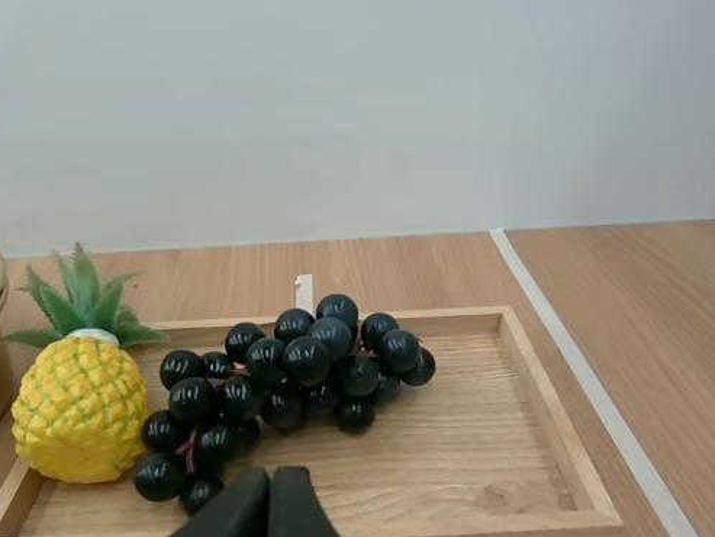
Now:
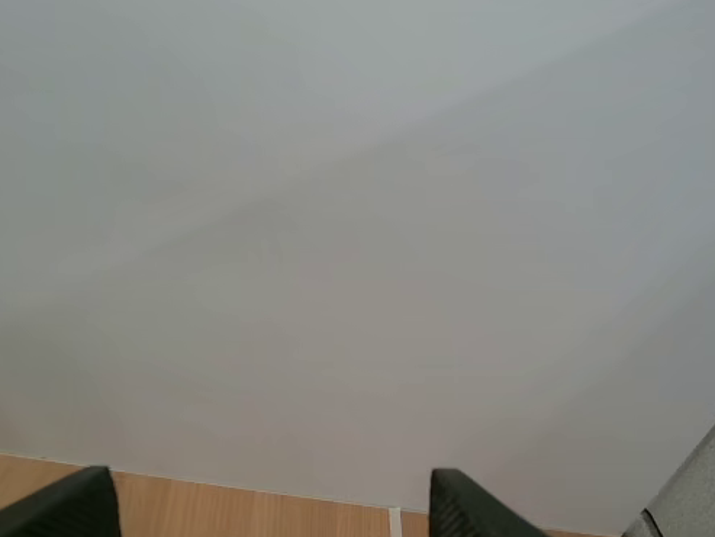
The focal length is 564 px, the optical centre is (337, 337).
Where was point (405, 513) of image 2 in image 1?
[507, 231]
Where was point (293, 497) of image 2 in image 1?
[373, 238]
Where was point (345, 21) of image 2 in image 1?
out of view
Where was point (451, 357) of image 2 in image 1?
out of view
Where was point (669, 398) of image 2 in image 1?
out of view
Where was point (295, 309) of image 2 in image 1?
out of view
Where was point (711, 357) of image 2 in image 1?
out of view
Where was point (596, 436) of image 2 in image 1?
out of view
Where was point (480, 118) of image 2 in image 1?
out of view
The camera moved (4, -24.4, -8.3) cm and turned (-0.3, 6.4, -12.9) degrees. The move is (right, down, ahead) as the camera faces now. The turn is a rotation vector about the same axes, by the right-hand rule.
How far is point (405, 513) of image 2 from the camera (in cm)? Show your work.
In image 1: (507, 231)
Lens distortion: small
Corrected for the turn = (507, 231) rotated by (0.3, -6.4, 12.9) degrees = (460, 264)
Shift in y = 264 - 513 = -249 px
Pixels from centre = 264 - 337 = -73 px
Depth = (focal length · move down - pixels from centre · move ahead) / shift = (564 · (-24.4) - (-73) · (-8.3)) / (-249) = (-13761.6 - 605.9) / (-249) = -14367.5 / (-249) = 57.7 cm
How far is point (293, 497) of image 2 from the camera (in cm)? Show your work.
In image 1: (373, 238)
Lens distortion: small
Corrected for the turn = (373, 238) rotated by (0.3, -6.4, 12.9) degrees = (332, 239)
Shift in y = 239 - 497 = -258 px
Pixels from centre = 239 - 337 = -98 px
Depth = (focal length · move down - pixels from centre · move ahead) / shift = (564 · (-24.4) - (-98) · (-8.3)) / (-258) = (-13761.6 - 813.4) / (-258) = -14575 / (-258) = 56.5 cm
